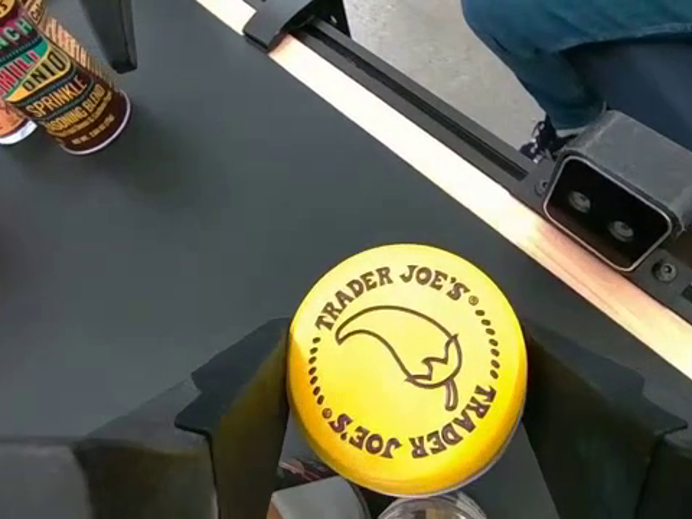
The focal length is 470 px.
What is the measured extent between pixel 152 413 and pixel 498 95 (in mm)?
1260

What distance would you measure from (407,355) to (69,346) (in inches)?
8.34

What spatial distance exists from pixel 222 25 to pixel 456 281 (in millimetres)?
274

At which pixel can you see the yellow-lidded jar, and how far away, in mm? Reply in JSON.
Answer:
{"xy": [408, 365], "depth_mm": 88}

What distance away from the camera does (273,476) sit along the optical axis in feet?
0.276

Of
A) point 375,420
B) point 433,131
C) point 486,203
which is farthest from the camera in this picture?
point 433,131

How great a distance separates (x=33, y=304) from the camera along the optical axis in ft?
0.824

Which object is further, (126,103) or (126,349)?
(126,103)

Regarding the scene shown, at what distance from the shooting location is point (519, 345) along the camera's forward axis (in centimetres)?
8.6

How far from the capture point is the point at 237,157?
25.5cm

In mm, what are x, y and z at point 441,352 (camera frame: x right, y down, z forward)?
(18, 18, 88)

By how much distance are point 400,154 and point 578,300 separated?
0.351 feet

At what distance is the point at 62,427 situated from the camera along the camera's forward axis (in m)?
0.221

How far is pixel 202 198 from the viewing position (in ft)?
0.824

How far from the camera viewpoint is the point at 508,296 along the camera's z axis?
0.195 meters

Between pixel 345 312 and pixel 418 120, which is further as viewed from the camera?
pixel 418 120

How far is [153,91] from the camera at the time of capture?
289 mm

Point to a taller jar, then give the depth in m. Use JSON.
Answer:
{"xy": [62, 72], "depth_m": 0.243}

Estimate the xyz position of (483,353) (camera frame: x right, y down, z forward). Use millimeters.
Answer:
(26, 18, 86)
